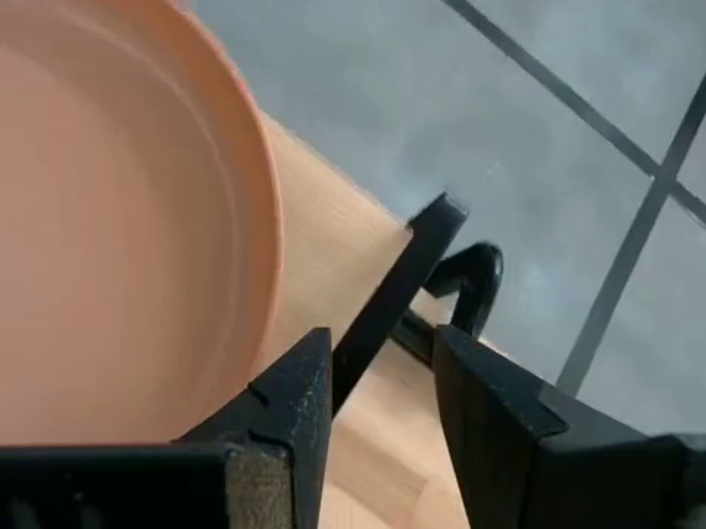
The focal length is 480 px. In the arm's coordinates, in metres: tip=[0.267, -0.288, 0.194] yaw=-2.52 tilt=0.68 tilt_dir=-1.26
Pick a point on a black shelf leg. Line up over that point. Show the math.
Black shelf leg: at (397, 287)
Spot straight below the gripper: (351, 358)
Error right in the picture ≈ 0.014 m
Error up in the picture ≈ 0.022 m
Picture right, in the arm's axes = (cos(yaw), sin(yaw)) = (cos(-2.52), sin(-2.52)) = (-0.813, -0.582)
Picture up, in the arm's axes = (-sin(yaw), cos(yaw)) = (0.582, -0.813)
Move = error right × picture right + error up × picture up = 0.014 × (-0.813, -0.582) + 0.022 × (0.582, -0.813) = (0.001, -0.026) m
Goal = tip + move = (0.267, -0.288) + (0.001, -0.026) = (0.268, -0.314) m
Length of the move = √(0.001² + (-0.026)²) = 0.026 m
Lined up before moving (within 0.02 m)? 0.026 ≥ 0.02, so no
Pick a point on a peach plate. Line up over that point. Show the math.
Peach plate: at (37, 235)
Spot straight below the gripper: (351, 358)
Error right in the picture ≈ -0.095 m
Error up in the picture ≈ 0.036 m
Picture right, in the arm's axes = (cos(yaw), sin(yaw)) = (cos(-2.52), sin(-2.52)) = (-0.813, -0.582)
Picture up, in the arm's axes = (-sin(yaw), cos(yaw)) = (0.582, -0.813)
Move = error right × picture right + error up × picture up = -0.095 × (-0.813, -0.582) + 0.036 × (0.582, -0.813) = (0.098, 0.026) m
Goal = tip + move = (0.267, -0.288) + (0.098, 0.026) = (0.365, -0.262) m
Length of the move = √(0.098² + 0.026²) = 0.101 m
Lined up before moving (within 0.02 m)? 0.101 ≥ 0.02, so no
